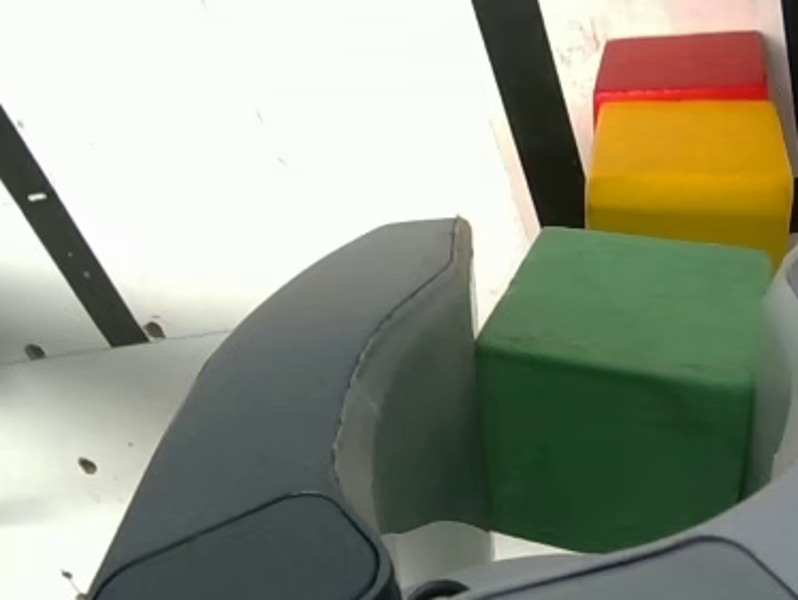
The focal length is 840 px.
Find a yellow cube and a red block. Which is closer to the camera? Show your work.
Yellow cube: at (681, 169), depth ≈ 16.7 cm
Red block: at (700, 67), depth ≈ 20.2 cm
Depths: 16.7 < 20.2
Closer to the camera: yellow cube
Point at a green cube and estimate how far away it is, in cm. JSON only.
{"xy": [583, 361], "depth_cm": 11.0}
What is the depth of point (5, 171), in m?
0.301
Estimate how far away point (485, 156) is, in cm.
25.7
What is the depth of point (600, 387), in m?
0.110
